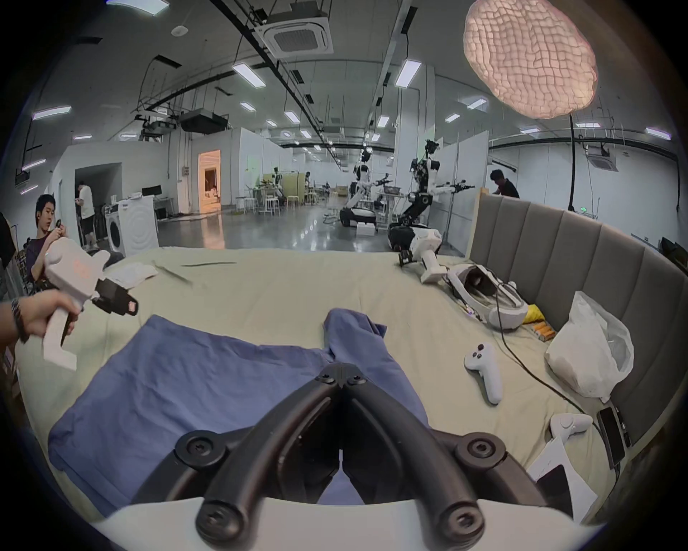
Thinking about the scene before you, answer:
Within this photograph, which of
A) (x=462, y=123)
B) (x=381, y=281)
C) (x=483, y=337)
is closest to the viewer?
(x=483, y=337)

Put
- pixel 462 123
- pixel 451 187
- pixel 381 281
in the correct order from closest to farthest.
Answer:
pixel 381 281
pixel 451 187
pixel 462 123

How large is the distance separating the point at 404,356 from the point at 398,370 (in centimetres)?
7.0

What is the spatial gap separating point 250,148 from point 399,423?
7.774 meters

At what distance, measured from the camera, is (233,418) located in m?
0.210

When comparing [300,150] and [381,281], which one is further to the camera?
[300,150]

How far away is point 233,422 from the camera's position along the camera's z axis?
0.668 ft

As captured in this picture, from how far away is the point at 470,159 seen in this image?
2.151 meters

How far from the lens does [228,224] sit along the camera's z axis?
397.9cm

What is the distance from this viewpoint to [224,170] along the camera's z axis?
5430 mm

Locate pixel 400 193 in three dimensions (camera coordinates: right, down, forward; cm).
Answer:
(106.3, -156.9, 356.6)

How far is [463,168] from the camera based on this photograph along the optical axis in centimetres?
237.7

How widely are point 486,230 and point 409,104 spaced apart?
5.829 metres

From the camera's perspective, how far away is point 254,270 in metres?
0.659

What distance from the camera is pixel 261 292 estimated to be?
53.1 centimetres

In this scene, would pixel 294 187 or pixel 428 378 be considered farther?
pixel 294 187

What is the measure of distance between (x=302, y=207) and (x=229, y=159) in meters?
3.127

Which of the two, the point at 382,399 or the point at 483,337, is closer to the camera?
the point at 382,399

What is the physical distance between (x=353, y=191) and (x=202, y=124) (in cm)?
546.9

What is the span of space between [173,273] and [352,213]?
3.383 meters

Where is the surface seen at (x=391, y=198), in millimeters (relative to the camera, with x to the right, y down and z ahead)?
(964, -1591, 3904)

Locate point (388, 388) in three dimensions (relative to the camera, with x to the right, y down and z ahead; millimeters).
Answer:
(65, 163, 263)

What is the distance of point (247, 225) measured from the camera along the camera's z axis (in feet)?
12.795
